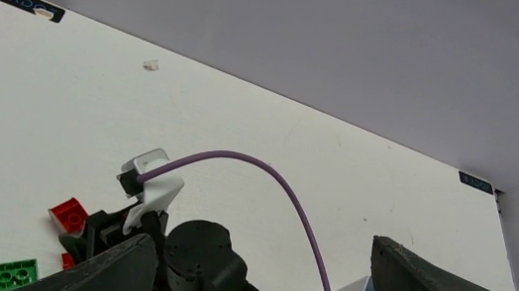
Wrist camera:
left or right to line up w/ the green brick at pixel (7, 276)? -> Left.
camera to the green brick at pixel (7, 276) distance pls -> 44.2 cm.
